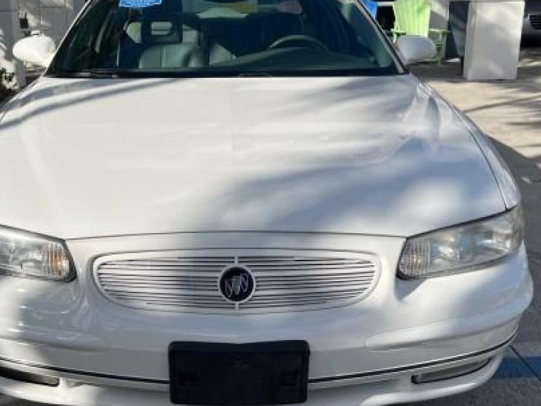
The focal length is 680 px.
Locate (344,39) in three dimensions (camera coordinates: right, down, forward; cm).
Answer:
(38, -85, 350)

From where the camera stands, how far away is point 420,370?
83.0 inches

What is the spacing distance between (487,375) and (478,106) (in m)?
6.15

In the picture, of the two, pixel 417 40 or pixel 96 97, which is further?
pixel 417 40

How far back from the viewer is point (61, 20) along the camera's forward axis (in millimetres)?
10344

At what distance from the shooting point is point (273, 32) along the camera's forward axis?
3.49 metres

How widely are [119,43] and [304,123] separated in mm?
1325

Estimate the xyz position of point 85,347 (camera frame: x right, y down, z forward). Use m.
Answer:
(-0.54, 0.42, 1.95)

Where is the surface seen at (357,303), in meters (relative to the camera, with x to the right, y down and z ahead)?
(0.25, 0.29, 2.01)

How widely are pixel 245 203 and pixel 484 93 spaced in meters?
7.40

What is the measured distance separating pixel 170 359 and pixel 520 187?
3.88 m

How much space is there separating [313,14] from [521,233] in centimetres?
180

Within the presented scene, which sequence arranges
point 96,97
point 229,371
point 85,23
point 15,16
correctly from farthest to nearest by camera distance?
point 15,16 → point 85,23 → point 96,97 → point 229,371

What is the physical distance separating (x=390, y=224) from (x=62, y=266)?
0.99 metres

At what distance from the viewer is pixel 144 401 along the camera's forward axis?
6.74 ft

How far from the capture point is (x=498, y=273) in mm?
2194

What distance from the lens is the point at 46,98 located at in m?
2.94

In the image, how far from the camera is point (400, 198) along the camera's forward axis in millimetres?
2128

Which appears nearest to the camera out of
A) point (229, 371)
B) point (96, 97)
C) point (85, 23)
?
point (229, 371)

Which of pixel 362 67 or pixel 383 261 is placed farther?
pixel 362 67

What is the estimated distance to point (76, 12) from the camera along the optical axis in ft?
34.2

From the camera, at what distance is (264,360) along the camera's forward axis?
193cm
